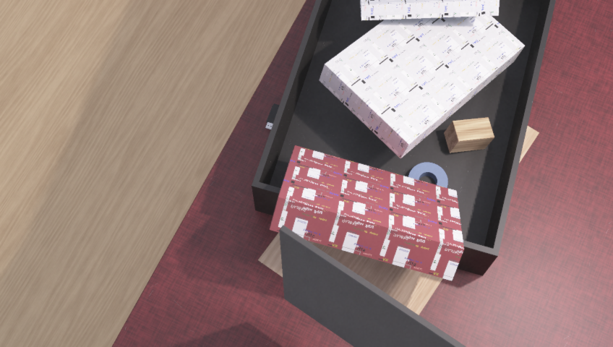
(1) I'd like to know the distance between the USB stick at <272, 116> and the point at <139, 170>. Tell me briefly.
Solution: The Euclidean distance from the USB stick at <272, 116> to the point at <139, 170> measures 0.89 meters.
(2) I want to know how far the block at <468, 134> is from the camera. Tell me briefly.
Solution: The block at <468, 134> appears at a camera distance of 1.47 meters.
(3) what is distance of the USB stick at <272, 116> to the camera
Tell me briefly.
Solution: The USB stick at <272, 116> has a depth from the camera of 1.53 meters.
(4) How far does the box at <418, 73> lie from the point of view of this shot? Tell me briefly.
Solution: The distance between the lens and the box at <418, 73> is 1.43 meters.
